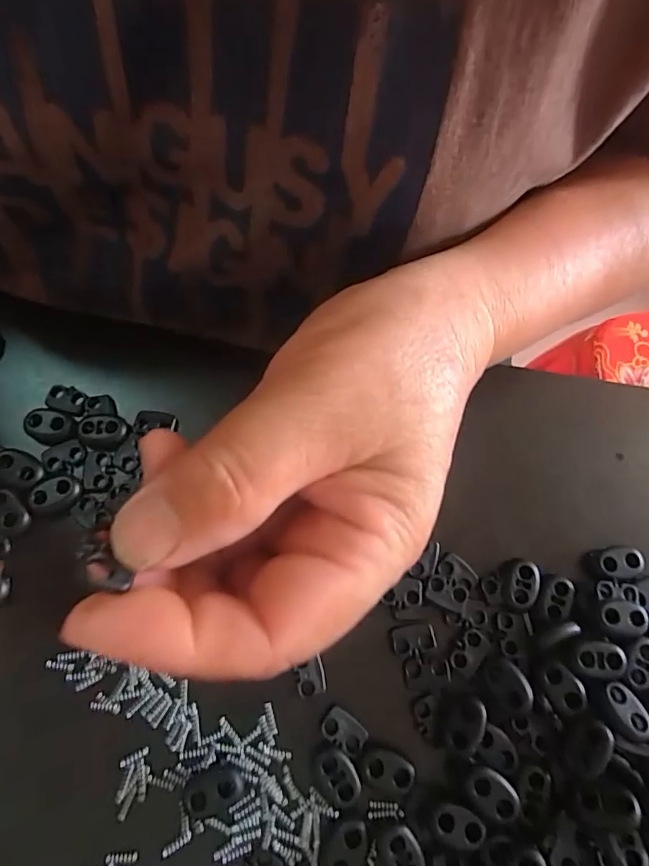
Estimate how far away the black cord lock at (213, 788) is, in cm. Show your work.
Edges: (183, 791), (244, 791)
Actual size ≈ 2.3 cm
Apparent size = 244 - 183 = 61 px
Focal length ≈ 490 px
Depth = focal length × actual size / apparent size = 490 × 2.3 / 61 = 18.5 cm
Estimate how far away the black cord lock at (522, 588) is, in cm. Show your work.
Edges: (519, 559), (519, 612)
Actual size ≈ 2.2 cm
Apparent size = 612 - 559 = 53 px
Depth = focal length × actual size / apparent size = 490 × 2.2 / 53 = 20.3 cm
